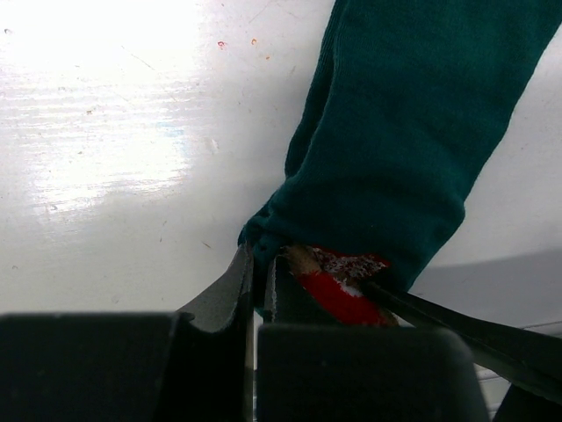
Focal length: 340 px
The spot at column 433, row 276 has a depth from the camera of 176 mm.
The spot at column 90, row 187 is at a depth of 140 mm.
Relative to the camera, the spot at column 400, row 190 sits at a depth of 138 mm.
Subtracting the depth of the spot at column 256, row 18 from that of the spot at column 557, row 125 gives 29 mm.
The spot at column 492, row 134 is at a depth of 142 mm.
The spot at column 83, row 228 is at a depth of 145 mm.
